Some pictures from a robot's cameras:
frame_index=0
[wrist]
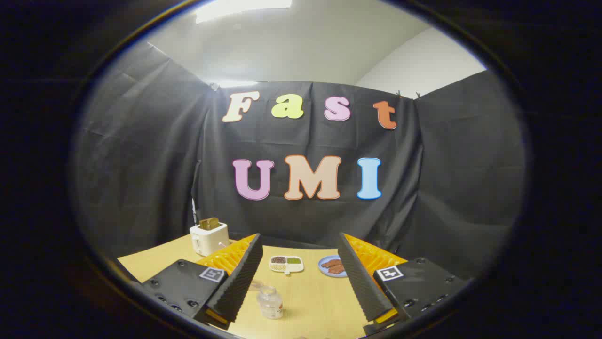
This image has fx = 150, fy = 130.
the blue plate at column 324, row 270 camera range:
56 cm
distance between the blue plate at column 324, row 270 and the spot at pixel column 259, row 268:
29 cm
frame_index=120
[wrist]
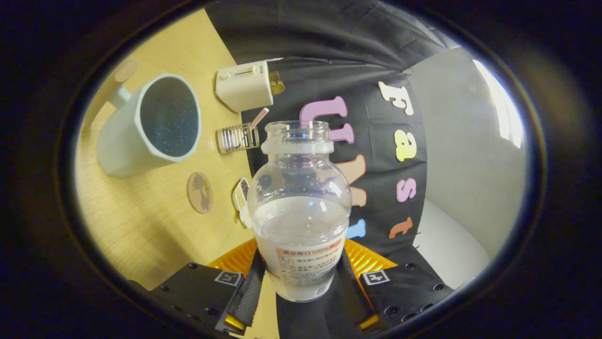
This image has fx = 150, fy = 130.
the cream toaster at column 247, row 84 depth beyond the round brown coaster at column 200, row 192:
10 cm
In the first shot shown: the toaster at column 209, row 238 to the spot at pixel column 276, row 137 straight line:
81 cm
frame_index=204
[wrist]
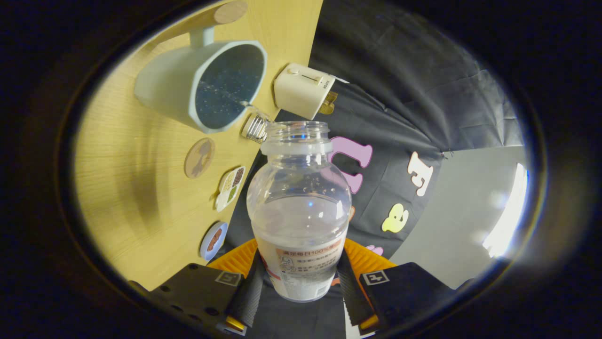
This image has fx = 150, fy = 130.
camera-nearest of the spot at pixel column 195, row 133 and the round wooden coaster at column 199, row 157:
the spot at pixel column 195, row 133
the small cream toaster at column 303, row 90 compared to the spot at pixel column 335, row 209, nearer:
the spot at pixel column 335, row 209
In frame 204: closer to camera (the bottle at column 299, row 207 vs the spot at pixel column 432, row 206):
the bottle at column 299, row 207
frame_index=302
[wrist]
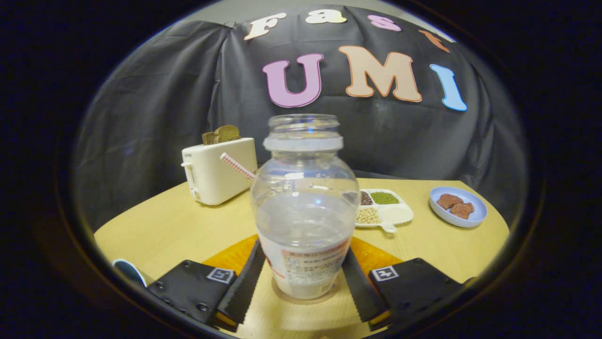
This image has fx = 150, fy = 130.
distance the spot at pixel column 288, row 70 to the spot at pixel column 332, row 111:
33 cm
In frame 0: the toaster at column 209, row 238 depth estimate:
56 cm
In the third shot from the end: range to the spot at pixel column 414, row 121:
96 cm
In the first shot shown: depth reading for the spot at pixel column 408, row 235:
79 cm
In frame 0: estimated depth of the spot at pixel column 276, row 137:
101 cm
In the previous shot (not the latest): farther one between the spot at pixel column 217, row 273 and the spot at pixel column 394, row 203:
the spot at pixel column 394, row 203
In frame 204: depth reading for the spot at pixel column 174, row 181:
18 cm
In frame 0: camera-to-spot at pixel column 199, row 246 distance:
53 cm
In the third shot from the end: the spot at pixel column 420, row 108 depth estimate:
96 cm
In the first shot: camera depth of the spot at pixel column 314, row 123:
100 cm
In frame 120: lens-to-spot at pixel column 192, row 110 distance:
9 cm
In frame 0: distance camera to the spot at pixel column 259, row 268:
54 cm
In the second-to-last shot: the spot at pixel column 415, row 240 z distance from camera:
108 cm
